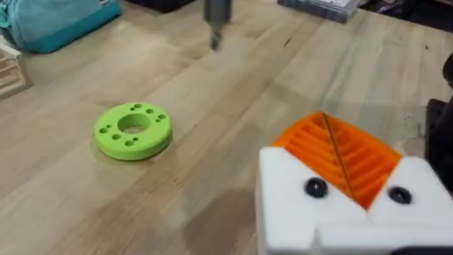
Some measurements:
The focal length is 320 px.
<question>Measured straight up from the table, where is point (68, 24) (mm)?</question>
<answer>30 mm</answer>
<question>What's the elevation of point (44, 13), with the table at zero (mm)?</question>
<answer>56 mm</answer>
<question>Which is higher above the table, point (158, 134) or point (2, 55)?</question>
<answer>Point (2, 55)</answer>
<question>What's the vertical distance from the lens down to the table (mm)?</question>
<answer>282 mm</answer>
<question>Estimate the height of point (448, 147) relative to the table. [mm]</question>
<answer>28 mm</answer>
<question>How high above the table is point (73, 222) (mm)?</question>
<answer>0 mm</answer>
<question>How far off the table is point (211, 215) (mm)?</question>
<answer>0 mm</answer>
